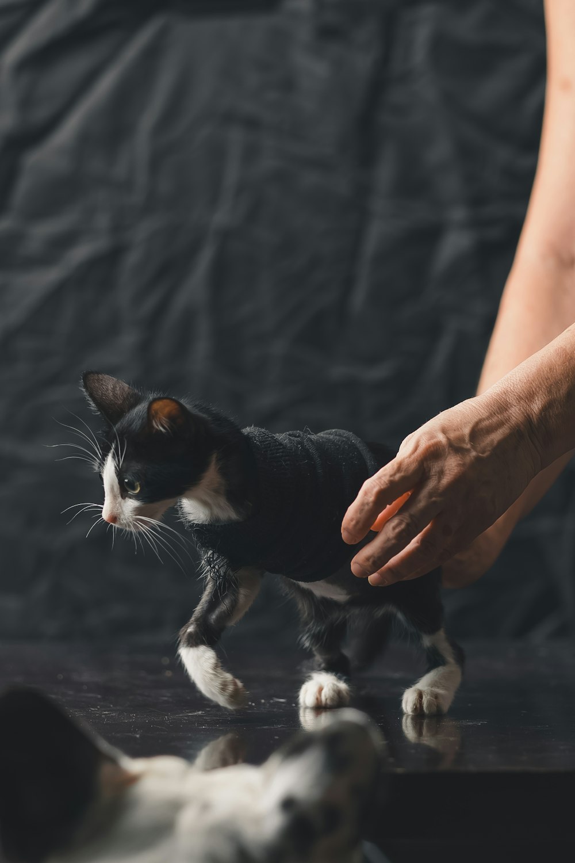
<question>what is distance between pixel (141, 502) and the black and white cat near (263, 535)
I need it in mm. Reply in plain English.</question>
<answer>Measured point to point, pixel (141, 502) and the black and white cat near (263, 535) are 74mm apart.</answer>
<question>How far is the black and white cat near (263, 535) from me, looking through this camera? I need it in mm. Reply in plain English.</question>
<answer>Measured from the camera, the black and white cat near (263, 535) is 738mm away.</answer>
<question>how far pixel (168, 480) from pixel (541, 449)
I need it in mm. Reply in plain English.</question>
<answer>A straight line from pixel (168, 480) to pixel (541, 449) would be 224mm long.</answer>
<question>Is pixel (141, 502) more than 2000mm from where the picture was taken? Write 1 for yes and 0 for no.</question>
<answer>0</answer>
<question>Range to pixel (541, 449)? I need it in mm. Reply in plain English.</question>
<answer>Along the camera's viewing axis, pixel (541, 449) is 766mm out.</answer>
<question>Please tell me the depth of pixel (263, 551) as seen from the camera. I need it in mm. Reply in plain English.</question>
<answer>In this image, the depth of pixel (263, 551) is roughly 744mm.</answer>
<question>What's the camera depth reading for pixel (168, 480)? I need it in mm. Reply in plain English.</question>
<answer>Pixel (168, 480) is at a depth of 738mm.</answer>
